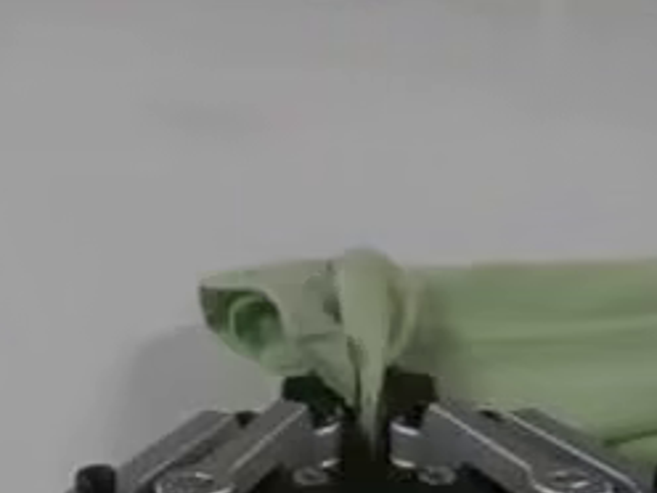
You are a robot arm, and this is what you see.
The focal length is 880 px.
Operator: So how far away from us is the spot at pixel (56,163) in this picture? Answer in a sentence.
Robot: The estimated depth of the spot at pixel (56,163) from the camera is 34.4 centimeters.
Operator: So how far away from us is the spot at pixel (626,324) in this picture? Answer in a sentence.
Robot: The estimated depth of the spot at pixel (626,324) from the camera is 26.5 centimeters.
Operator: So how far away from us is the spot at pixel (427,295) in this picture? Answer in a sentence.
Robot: The estimated depth of the spot at pixel (427,295) from the camera is 27.1 centimeters.
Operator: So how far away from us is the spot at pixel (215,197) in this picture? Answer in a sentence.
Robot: The estimated depth of the spot at pixel (215,197) from the camera is 32.9 centimeters.
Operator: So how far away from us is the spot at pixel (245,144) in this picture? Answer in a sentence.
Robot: The estimated depth of the spot at pixel (245,144) from the camera is 36.5 centimeters.
